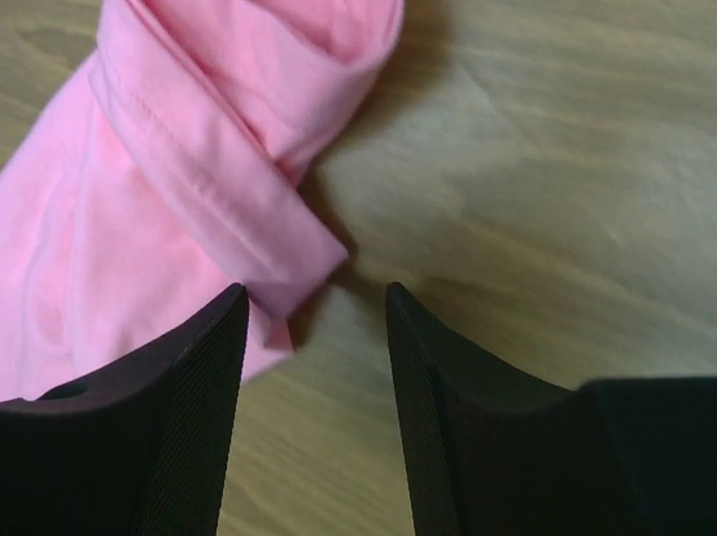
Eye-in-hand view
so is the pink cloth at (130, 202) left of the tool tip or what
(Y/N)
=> Y.
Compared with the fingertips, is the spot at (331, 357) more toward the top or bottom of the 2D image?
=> Bottom.
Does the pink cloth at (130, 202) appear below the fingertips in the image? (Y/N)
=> N.
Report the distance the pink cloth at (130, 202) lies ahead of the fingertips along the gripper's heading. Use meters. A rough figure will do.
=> 0.04
